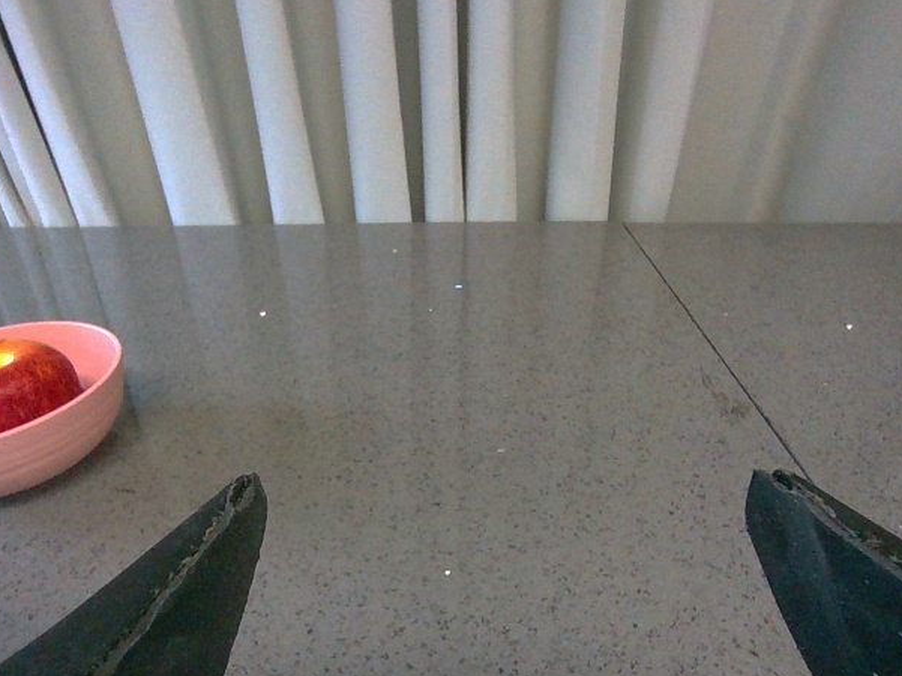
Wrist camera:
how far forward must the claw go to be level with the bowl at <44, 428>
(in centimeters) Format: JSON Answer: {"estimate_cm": 14.8}
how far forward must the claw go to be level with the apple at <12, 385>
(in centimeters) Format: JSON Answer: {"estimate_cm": 17.5}
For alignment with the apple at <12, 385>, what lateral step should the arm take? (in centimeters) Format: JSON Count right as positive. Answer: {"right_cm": -22.6}
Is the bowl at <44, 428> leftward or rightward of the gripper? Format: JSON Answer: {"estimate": "left"}
